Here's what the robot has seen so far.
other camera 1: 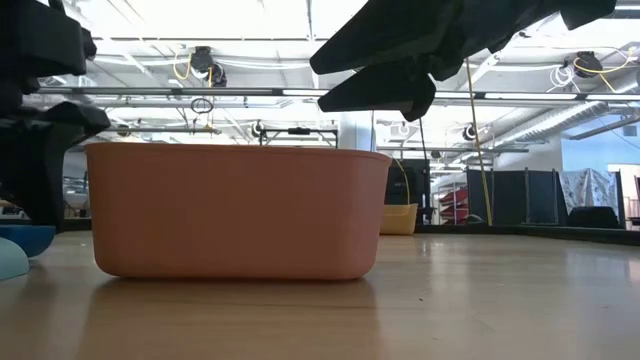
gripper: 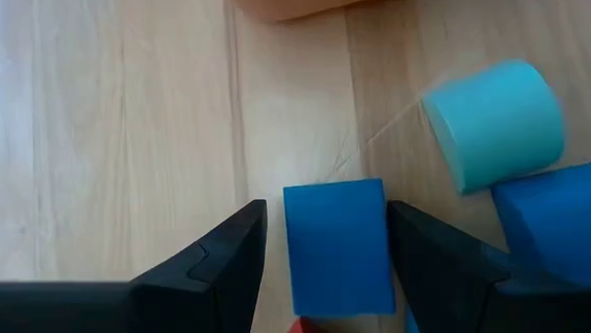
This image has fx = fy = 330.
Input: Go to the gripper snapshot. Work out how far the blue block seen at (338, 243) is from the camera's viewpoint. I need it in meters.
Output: 0.100 meters
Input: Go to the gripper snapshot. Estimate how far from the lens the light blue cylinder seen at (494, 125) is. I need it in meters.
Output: 0.096 meters
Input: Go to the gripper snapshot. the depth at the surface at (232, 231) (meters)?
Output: 0.081 meters
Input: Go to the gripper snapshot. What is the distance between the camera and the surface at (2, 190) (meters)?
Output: 0.146 meters
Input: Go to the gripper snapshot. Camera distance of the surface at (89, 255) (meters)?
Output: 0.136 meters
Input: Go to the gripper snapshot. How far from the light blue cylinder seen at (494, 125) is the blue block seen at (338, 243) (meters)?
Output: 0.057 meters
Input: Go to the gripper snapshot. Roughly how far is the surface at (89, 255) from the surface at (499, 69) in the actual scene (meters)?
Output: 0.165 meters
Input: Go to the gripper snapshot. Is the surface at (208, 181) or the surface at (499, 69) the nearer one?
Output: The surface at (499, 69)
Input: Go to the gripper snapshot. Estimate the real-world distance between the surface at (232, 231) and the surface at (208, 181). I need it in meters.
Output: 0.053 meters
